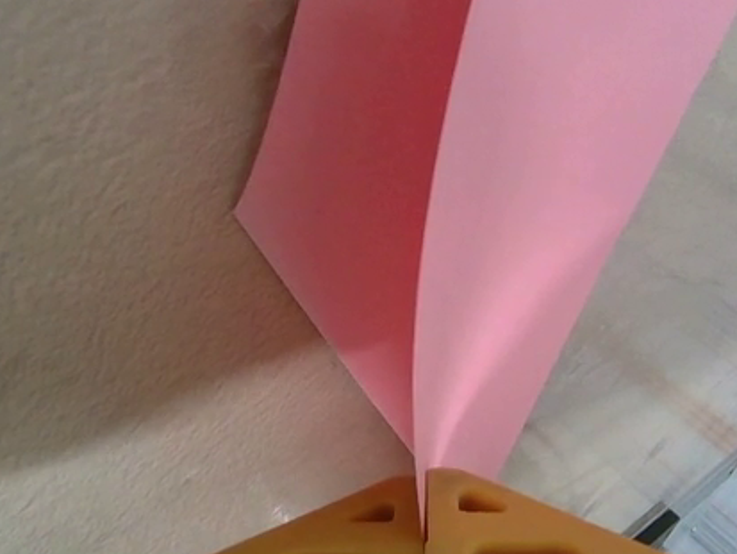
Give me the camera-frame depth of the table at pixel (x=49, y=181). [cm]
6.5 cm.
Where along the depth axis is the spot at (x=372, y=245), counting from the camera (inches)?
3.5 in.
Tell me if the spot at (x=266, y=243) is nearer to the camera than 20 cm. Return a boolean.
True
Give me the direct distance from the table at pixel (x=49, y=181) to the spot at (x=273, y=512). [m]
0.081 m.
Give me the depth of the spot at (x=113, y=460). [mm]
93 mm.
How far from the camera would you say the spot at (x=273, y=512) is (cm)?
12.8 cm.
